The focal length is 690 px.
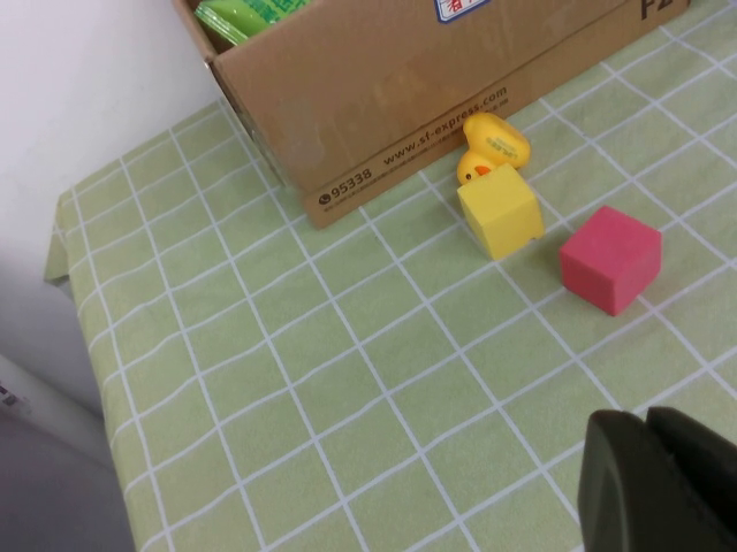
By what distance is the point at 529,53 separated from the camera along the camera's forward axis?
45.9 cm

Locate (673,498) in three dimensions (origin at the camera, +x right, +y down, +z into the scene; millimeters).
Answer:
(36, 25, 83)

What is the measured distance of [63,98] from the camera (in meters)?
0.578

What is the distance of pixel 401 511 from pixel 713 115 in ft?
1.046

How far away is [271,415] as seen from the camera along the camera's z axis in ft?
1.398

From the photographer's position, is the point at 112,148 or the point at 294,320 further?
the point at 112,148

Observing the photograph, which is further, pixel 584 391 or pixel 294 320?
pixel 294 320

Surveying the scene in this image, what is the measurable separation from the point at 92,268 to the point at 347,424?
0.874 feet

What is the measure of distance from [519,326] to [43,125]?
43.1 centimetres

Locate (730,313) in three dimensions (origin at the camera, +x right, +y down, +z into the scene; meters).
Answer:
(0.196, 0.016, 0.376)

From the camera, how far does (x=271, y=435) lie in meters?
0.419

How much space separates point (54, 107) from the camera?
1.903ft

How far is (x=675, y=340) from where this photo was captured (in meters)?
0.377

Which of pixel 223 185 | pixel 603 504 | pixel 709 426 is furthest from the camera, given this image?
pixel 223 185

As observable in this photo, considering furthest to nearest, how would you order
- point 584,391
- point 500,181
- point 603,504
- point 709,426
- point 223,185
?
point 223,185, point 500,181, point 584,391, point 709,426, point 603,504

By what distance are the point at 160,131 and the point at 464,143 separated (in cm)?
28.9

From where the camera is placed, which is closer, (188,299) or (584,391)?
(584,391)

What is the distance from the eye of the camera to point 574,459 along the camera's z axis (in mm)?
358

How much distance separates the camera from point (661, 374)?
36.9 centimetres

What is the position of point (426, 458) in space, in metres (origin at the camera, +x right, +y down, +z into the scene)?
(0.034, 0.095, 0.382)

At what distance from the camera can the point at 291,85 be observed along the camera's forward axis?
15.68 inches

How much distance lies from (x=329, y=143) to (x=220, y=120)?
0.679ft

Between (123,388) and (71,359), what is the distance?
13.42 inches
